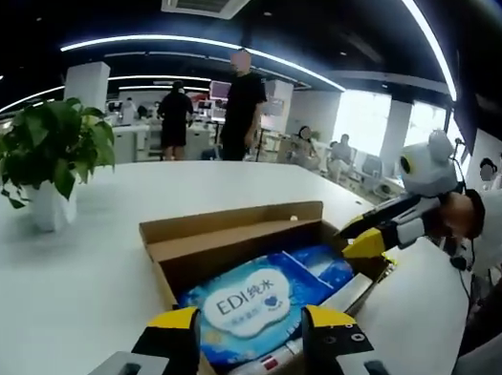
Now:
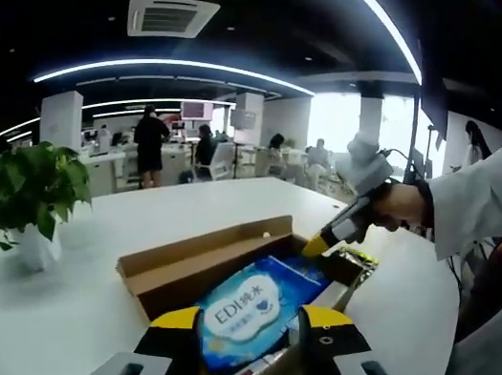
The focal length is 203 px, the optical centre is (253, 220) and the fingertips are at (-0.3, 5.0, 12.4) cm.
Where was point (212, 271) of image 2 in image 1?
[236, 248]
